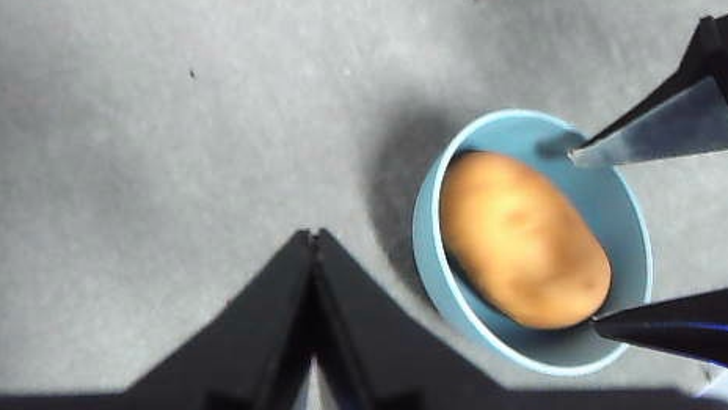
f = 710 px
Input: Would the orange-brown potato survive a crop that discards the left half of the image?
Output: yes
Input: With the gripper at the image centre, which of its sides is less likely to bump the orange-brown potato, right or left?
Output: left
